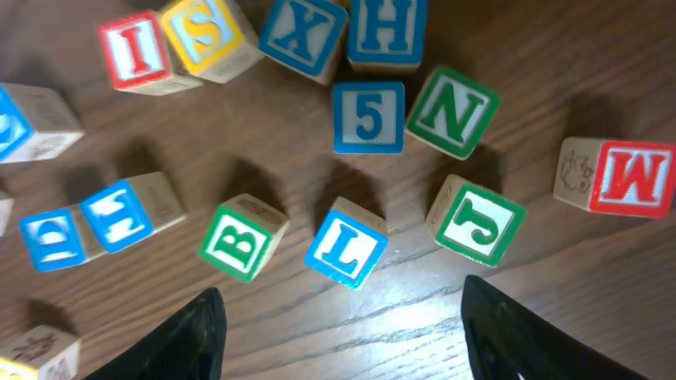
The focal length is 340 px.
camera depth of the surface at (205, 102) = 7.3 in
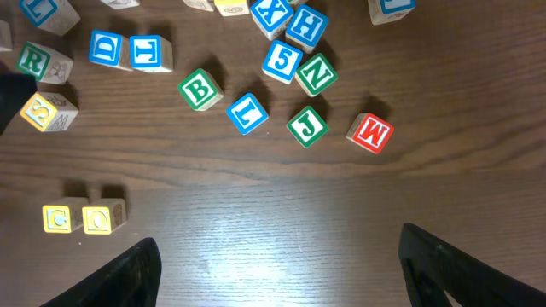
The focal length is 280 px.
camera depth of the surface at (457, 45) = 10.9 in
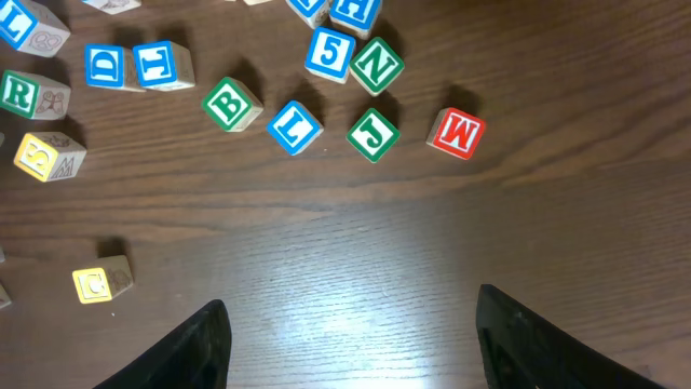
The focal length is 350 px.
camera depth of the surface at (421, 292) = 12.2 in
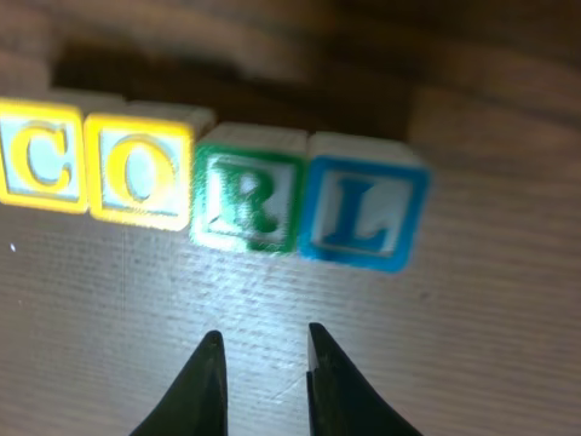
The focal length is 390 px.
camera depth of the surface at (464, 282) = 5.7 in
